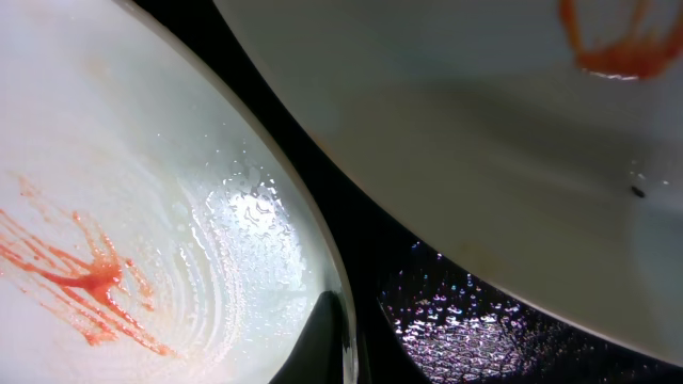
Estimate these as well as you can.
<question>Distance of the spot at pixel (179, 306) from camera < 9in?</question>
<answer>Yes.</answer>
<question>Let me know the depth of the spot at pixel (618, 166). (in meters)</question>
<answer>0.070m.</answer>
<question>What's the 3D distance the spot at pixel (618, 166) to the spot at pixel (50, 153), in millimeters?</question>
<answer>138mm.</answer>
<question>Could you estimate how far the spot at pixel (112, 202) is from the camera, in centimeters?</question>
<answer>9.9cm.</answer>
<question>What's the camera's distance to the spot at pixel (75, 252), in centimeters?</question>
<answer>10.9cm.</answer>
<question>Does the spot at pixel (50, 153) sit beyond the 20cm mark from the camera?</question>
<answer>No.</answer>
